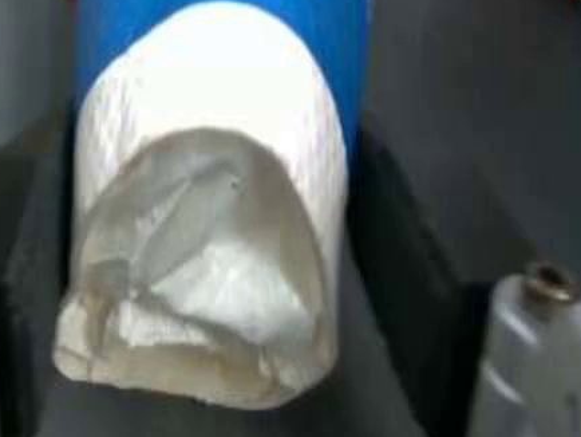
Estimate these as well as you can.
what is distance of the point at (509, 330) to the camera
(Unit: meters) Return JSON.
Answer: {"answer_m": 0.091}
Can you measure the point at (83, 363) to the point at (421, 394) in meters? Return JSON.
Answer: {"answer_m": 0.057}
what depth is the point at (83, 363) at
(Unit: meters) Return JSON.
Answer: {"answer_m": 0.115}
At what distance from the camera does the point at (421, 394) appear in meters? Return JSON.
Answer: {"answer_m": 0.102}
Between the point at (31, 196) and the point at (99, 126), what's the distance in meters? Return JSON.
Answer: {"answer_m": 0.014}
